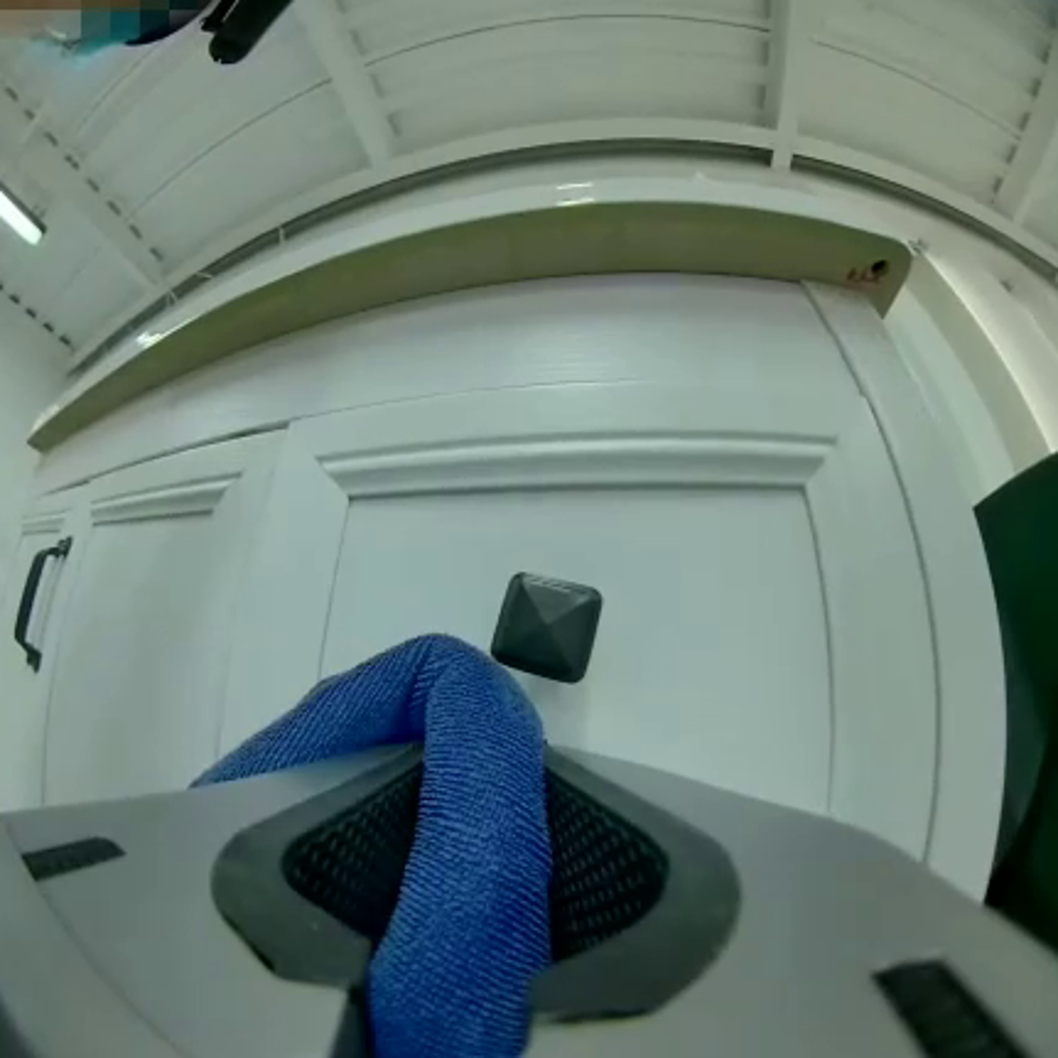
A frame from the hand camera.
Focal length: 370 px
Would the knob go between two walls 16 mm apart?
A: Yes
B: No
B
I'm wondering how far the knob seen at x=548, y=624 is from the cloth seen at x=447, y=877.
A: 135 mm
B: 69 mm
B
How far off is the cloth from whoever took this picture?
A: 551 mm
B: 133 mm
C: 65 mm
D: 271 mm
C
